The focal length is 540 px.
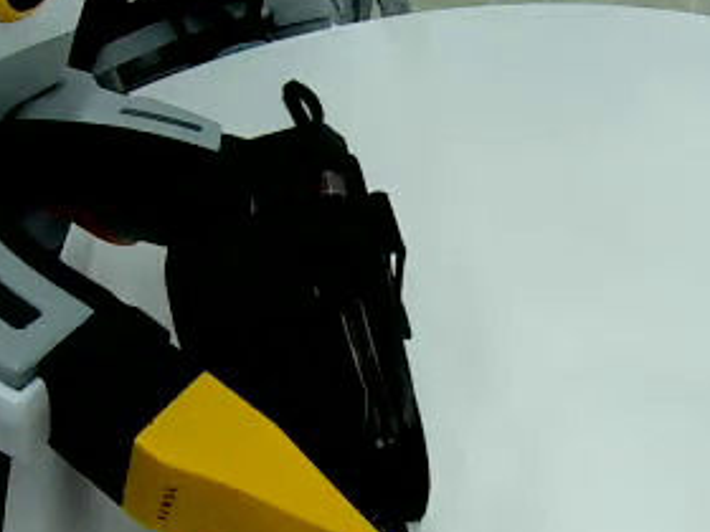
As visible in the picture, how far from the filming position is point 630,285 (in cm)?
18.2

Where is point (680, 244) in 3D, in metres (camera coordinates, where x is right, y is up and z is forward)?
(0.133, 0.016, 0.194)

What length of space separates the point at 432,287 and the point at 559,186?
0.273 ft

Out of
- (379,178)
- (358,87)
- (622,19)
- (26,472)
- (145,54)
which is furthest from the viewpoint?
(145,54)

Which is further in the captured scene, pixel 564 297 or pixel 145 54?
pixel 145 54

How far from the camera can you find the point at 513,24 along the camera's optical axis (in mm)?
384

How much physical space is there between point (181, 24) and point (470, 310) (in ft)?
2.904

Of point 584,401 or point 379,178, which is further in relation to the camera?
point 379,178

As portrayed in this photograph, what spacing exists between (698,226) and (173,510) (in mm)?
225

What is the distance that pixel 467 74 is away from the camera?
0.316m

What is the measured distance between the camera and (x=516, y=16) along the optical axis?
397mm

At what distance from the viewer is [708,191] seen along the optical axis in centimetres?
21.7

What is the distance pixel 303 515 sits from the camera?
3.69 inches

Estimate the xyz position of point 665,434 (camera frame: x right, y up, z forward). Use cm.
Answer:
(9.6, -4.8, 13.9)

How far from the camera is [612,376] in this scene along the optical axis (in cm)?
15.7

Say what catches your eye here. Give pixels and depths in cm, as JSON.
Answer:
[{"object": "case", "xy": [310, 330], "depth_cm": 12.1}]

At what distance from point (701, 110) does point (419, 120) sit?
17.5 centimetres

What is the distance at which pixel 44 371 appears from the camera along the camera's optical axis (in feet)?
0.300
